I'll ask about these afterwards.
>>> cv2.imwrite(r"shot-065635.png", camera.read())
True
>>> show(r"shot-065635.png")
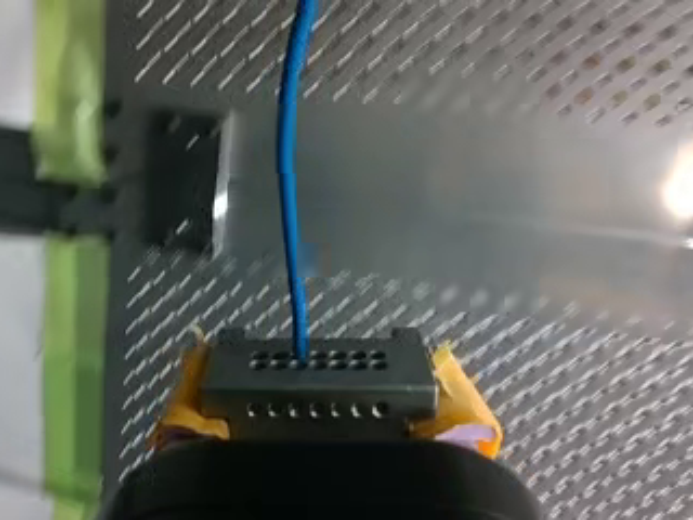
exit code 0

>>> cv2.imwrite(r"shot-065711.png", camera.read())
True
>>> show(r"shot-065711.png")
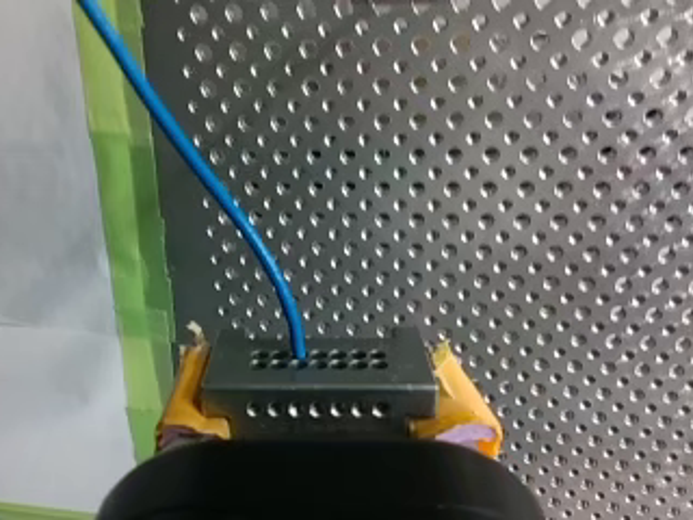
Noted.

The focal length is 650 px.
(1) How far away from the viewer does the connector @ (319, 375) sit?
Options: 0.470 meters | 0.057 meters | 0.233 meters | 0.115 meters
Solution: 0.115 meters
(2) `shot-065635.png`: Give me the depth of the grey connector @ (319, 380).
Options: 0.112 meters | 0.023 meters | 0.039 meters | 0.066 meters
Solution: 0.112 meters
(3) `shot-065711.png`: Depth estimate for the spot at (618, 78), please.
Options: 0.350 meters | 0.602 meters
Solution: 0.350 meters
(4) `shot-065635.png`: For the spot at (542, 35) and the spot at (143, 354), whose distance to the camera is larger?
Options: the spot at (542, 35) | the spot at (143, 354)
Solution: the spot at (143, 354)
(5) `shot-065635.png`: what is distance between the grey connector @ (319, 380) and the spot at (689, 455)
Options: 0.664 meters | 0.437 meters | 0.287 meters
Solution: 0.437 meters
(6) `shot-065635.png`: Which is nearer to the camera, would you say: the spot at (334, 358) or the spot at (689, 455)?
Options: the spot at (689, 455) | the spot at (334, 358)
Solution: the spot at (334, 358)
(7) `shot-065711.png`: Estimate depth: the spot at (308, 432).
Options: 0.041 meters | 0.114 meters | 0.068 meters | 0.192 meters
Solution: 0.114 meters
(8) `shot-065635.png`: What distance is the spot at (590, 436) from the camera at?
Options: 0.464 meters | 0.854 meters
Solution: 0.464 meters
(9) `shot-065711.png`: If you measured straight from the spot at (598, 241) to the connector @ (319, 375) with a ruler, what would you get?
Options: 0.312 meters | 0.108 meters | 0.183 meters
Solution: 0.312 meters
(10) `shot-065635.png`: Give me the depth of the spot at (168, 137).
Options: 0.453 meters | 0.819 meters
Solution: 0.453 meters
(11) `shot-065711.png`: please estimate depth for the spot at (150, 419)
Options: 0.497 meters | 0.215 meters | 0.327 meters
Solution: 0.497 meters
